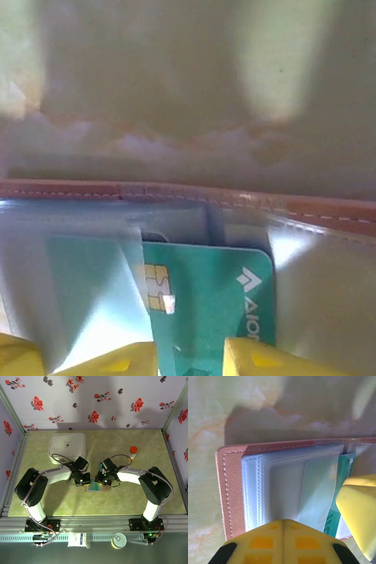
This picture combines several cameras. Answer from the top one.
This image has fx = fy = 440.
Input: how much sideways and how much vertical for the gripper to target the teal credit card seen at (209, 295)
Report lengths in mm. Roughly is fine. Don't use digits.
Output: Four millimetres to the right and thirteen millimetres up.
